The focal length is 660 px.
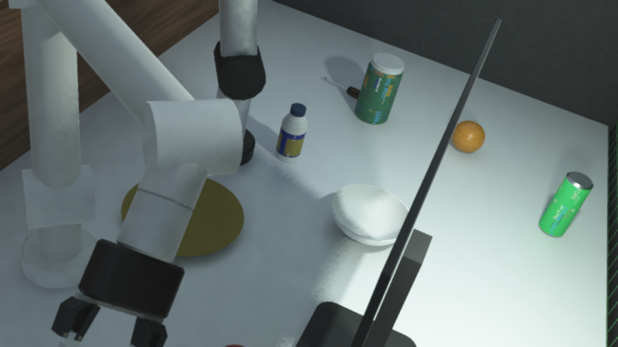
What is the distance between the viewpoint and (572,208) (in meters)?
1.281

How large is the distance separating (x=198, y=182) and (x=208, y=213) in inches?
19.22

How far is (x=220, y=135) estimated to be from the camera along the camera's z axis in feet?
2.240

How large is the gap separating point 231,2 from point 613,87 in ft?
3.573

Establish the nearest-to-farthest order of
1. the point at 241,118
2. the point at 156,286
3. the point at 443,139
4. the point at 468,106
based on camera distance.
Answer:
the point at 443,139, the point at 156,286, the point at 241,118, the point at 468,106

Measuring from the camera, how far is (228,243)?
3.626ft

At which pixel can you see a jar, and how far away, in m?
(379, 88), 1.447 m

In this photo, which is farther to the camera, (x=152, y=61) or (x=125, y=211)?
(x=125, y=211)

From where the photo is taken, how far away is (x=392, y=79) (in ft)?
4.702

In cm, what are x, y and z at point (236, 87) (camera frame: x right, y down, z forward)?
(-12.9, -15.2, 117.5)

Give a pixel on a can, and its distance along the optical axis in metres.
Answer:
[565,204], 1.279 metres

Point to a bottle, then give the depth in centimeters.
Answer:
(292, 134), 128.9 centimeters

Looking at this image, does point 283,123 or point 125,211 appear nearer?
point 125,211

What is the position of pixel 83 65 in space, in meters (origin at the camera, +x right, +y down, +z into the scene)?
(-0.427, -0.205, 1.260)

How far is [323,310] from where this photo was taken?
1.044 m

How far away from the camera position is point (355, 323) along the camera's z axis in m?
1.037

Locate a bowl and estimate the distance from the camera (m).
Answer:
(368, 213), 1.258 m

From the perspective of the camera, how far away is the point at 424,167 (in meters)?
1.423

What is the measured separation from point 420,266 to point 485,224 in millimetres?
581

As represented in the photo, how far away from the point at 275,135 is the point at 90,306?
2.596 ft

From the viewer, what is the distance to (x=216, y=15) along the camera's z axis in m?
1.764
